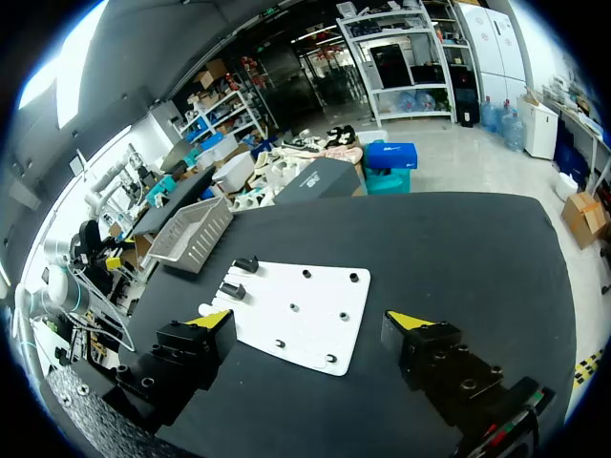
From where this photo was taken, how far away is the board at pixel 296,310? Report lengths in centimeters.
29.3 cm
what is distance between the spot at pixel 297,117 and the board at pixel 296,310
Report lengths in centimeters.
498.8 cm
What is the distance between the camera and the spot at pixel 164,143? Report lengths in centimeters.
351.8 cm
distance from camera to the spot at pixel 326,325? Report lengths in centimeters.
25.9 cm
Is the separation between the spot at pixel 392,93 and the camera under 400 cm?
yes
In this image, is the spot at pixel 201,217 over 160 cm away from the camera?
no
